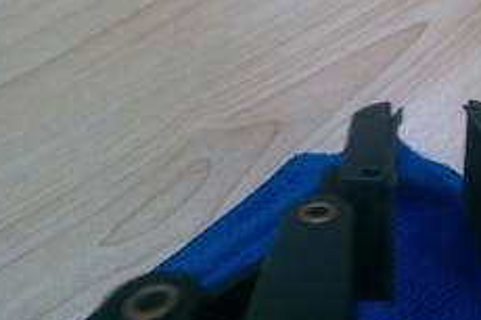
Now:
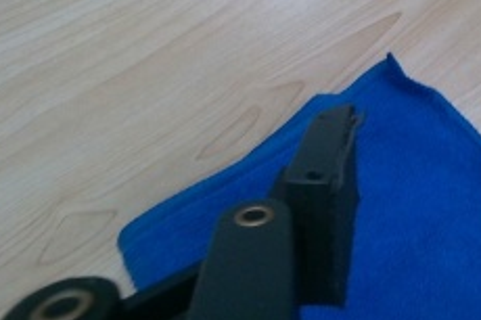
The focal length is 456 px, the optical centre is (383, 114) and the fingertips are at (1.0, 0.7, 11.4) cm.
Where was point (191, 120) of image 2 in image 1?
[100, 176]
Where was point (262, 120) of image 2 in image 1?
[211, 183]
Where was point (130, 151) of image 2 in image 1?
out of view
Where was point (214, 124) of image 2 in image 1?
[136, 185]
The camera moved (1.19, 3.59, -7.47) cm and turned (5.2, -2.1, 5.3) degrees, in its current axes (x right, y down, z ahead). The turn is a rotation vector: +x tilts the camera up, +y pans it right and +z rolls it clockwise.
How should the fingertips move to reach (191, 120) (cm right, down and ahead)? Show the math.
Match in image 1: (100, 176)
Lens distortion: small
Corrected for the turn = (100, 176) rotated by (-5.2, 2.1, -5.3) degrees = (126, 242)
Shift in y = 242 - 120 = 122 px
Pixels from centre = 242 - 114 = 128 px
Depth = (focal length * move down - pixels from centre * move ahead) / shift = (456 * 3.59 - 128 * (-7.47)) / 122 = (1637.04 - (-956.16)) / 122 = 2593.2 / 122 = 21.3 cm
Right of the camera = (x - centre x) * depth / focal length = (191 - 383) * 21.3 / 456 = -9.0 cm
Down from the camera = (y - centre y) * depth / focal length = (120 - 114) * 21.3 / 456 = 0.3 cm
Offset = (right, down, depth) - fingertips = (-9.0, 0.3, 21.3) - (1.0, 0.7, 11.4) = (-10.0, -0.4, 9.9) cm
If I closed now, would that point be between the fingertips? no
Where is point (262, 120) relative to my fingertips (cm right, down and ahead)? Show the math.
Match in image 1: (211, 183)
Lens distortion: small
Corrected for the turn = (211, 183) rotated by (-5.2, 2.1, -5.3) degrees = (236, 240)
Shift in y = 240 - 120 = 120 px
Pixels from centre = 240 - 114 = 126 px
Depth = (focal length * move down - pixels from centre * move ahead) / shift = (456 * 3.59 - 126 * (-7.47)) / 120 = (1637.04 - (-941.22)) / 120 = 2578.26 / 120 = 21.5 cm
Right of the camera = (x - centre x) * depth / focal length = (262 - 383) * 21.5 / 456 = -5.7 cm
Down from the camera = (y - centre y) * depth / focal length = (120 - 114) * 21.5 / 456 = 0.3 cm
Offset = (right, down, depth) - fingertips = (-5.7, 0.3, 21.5) - (1.0, 0.7, 11.4) = (-6.7, -0.4, 10.1) cm
If I closed now, would that point be between the fingertips? no
